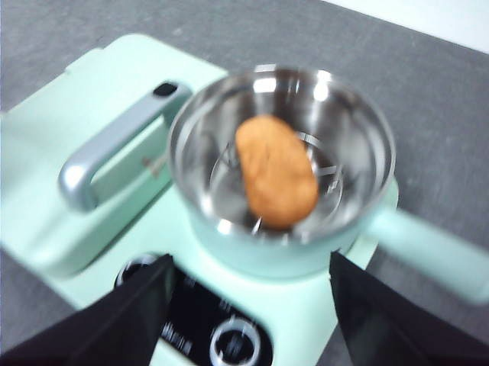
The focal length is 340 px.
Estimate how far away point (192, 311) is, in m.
0.260
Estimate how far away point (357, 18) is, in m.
0.561
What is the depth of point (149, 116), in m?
0.275
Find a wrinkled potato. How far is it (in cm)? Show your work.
Location: (280, 183)
Edges: (244, 179), (310, 162)
Size in the image = √((310 − 244)² + (179 − 162)²) = 68 px
True size ≈ 4.7 cm
Depth = focal length × true size ÷ size in the image = 340 × 4.7 ÷ 68 = 23.5 cm
